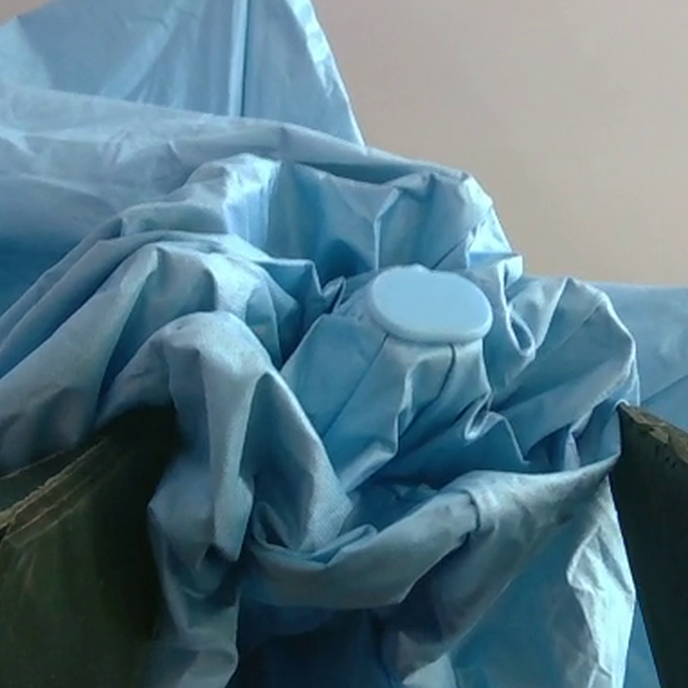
Along the camera's viewing axis, the oval blue cap seen at [418, 305] is 13 centimetres out.
